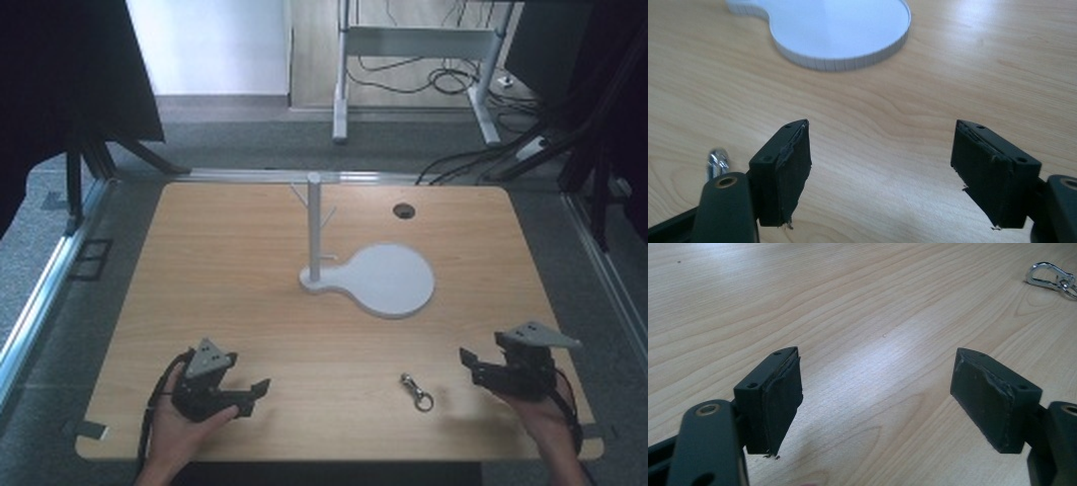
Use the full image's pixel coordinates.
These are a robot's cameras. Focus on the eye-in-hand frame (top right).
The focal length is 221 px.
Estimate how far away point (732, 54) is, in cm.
24.7
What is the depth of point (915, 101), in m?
0.204
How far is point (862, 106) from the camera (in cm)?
20.2
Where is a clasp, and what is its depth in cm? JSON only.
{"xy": [716, 162], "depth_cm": 15.1}
